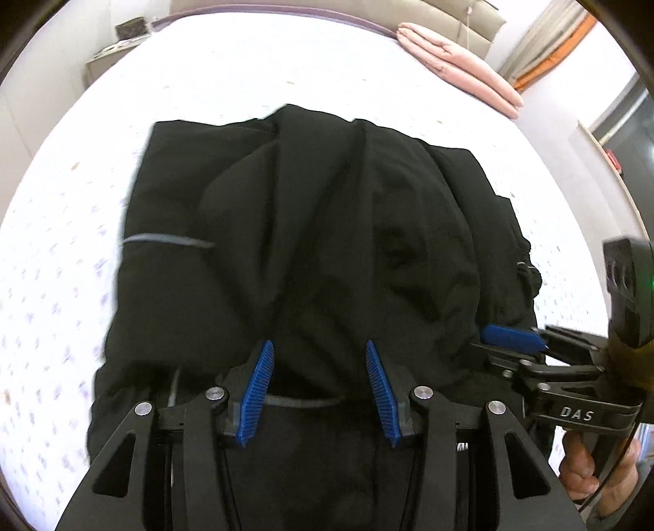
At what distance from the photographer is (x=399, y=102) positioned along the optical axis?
451 mm

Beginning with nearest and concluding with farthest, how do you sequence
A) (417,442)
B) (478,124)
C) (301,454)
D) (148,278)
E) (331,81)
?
(417,442) < (148,278) < (301,454) < (331,81) < (478,124)

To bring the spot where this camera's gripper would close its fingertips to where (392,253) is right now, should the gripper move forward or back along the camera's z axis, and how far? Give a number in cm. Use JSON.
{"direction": "forward", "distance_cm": 3.5}

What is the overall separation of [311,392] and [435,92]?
34.74 inches

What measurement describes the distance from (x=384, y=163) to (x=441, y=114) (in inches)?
21.44

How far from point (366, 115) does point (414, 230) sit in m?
0.341

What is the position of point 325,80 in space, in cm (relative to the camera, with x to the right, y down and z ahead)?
(0.9, -41.6, 40.8)

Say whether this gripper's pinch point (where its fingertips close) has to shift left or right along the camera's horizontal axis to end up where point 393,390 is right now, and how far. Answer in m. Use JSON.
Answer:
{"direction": "right", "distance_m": 0.024}

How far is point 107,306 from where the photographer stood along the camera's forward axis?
0.568ft

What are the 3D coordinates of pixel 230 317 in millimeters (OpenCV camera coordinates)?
(-56, 22, 147)

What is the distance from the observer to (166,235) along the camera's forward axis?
15.2cm

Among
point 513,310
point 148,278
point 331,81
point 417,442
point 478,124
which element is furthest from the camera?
point 478,124

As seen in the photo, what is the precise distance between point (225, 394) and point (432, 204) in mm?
178

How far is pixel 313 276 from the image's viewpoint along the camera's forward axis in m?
0.155

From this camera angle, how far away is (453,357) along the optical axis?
16.5cm

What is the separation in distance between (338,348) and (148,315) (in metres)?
0.121

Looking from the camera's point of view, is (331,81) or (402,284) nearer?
(402,284)

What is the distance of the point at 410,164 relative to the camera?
180 millimetres

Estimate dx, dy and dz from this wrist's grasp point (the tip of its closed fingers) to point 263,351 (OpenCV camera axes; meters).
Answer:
(-0.024, -0.005, -0.029)

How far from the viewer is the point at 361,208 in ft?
0.516

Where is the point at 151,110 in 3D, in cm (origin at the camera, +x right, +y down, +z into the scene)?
(-27.4, -27.5, 26.9)

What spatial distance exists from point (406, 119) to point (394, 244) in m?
0.415

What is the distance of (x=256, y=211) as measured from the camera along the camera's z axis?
153mm

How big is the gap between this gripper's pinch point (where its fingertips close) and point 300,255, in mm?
58

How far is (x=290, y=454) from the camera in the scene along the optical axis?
163 millimetres

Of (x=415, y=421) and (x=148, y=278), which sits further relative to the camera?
(x=148, y=278)

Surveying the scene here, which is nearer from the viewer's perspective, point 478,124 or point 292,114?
point 292,114
